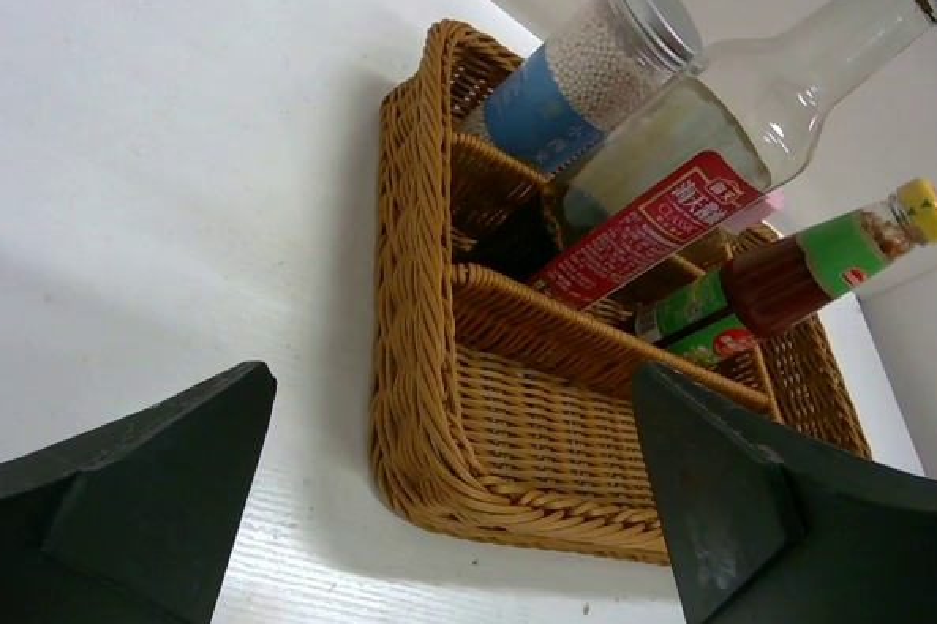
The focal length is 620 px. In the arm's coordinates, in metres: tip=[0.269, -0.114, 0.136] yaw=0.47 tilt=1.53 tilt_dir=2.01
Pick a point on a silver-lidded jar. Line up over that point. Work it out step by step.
Silver-lidded jar: pixel (632, 37)
Spot straight below the gripper: (250, 509)
Offset right in the image ≈ 0.082 m
Offset up in the image ≈ 0.202 m
Image right, in the arm's axes = (cos(yaw), sin(yaw)) = (cos(0.47), sin(0.47)) = (0.892, 0.453)
Image up, in the arm's axes = (-sin(yaw), cos(yaw)) = (-0.453, 0.892)
Move = offset right × image right + offset up × image up = 0.082 × (0.892, 0.453) + 0.202 × (-0.453, 0.892) = (-0.018, 0.217) m
Goal = tip + move = (0.269, -0.114) + (-0.018, 0.217) = (0.251, 0.103) m
Length of the move = √((-0.018)² + 0.217²) = 0.218 m
Lined up already (within 0.02 m)? 0.218 ≥ 0.02, so no
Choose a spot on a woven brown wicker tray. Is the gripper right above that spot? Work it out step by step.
Woven brown wicker tray: pixel (506, 439)
Spot straight below the gripper: (250, 509)
Offset right in the image ≈ 0.116 m
Offset up in the image ≈ 0.057 m
Image right, in the arm's axes = (cos(yaw), sin(yaw)) = (cos(0.47), sin(0.47)) = (0.892, 0.453)
Image up, in the arm's axes = (-sin(yaw), cos(yaw)) = (-0.453, 0.892)
Move = offset right × image right + offset up × image up = 0.116 × (0.892, 0.453) + 0.057 × (-0.453, 0.892) = (0.078, 0.103) m
Goal = tip + move = (0.269, -0.114) + (0.078, 0.103) = (0.347, -0.011) m
Length of the move = √(0.078² + 0.103²) = 0.129 m
Lined up (within 0.02 m)? 0.129 ≥ 0.02, so no
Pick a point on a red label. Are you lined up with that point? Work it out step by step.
Red label: pixel (678, 210)
Spot straight below the gripper: (250, 509)
Offset right in the image ≈ 0.103 m
Offset up in the image ≈ 0.108 m
Image right, in the arm's axes = (cos(yaw), sin(yaw)) = (cos(0.47), sin(0.47)) = (0.892, 0.453)
Image up, in the arm's axes = (-sin(yaw), cos(yaw)) = (-0.453, 0.892)
Move = offset right × image right + offset up × image up = 0.103 × (0.892, 0.453) + 0.108 × (-0.453, 0.892) = (0.043, 0.143) m
Goal = tip + move = (0.269, -0.114) + (0.043, 0.143) = (0.312, 0.029) m
Length of the move = √(0.043² + 0.143²) = 0.149 m
Lined up (within 0.02 m)? 0.149 ≥ 0.02, so no
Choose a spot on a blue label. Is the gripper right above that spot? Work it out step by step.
Blue label: pixel (534, 125)
Spot straight below the gripper: (250, 509)
Offset right in the image ≈ 0.080 m
Offset up in the image ≈ 0.202 m
Image right, in the arm's axes = (cos(yaw), sin(yaw)) = (cos(0.47), sin(0.47)) = (0.892, 0.453)
Image up, in the arm's axes = (-sin(yaw), cos(yaw)) = (-0.453, 0.892)
Move = offset right × image right + offset up × image up = 0.080 × (0.892, 0.453) + 0.202 × (-0.453, 0.892) = (-0.020, 0.216) m
Goal = tip + move = (0.269, -0.114) + (-0.020, 0.216) = (0.249, 0.102) m
Length of the move = √((-0.020)² + 0.216²) = 0.217 m
Lined up (within 0.02 m)? 0.217 ≥ 0.02, so no
